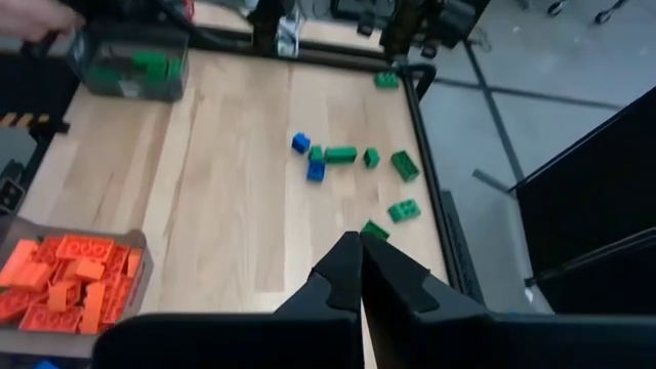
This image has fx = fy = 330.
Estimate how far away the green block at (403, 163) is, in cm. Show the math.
True span ≈ 6.6 cm
Endpoints: (396, 153), (413, 178)
Span in pixels = √((413 − 396)² + (178 − 153)²) = 30 px
Depth = focal length × true span ÷ span in pixels = 330 × 6.6 ÷ 30 = 72.6 cm
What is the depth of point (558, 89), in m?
2.631
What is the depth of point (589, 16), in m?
3.463
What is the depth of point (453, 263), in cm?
61.4
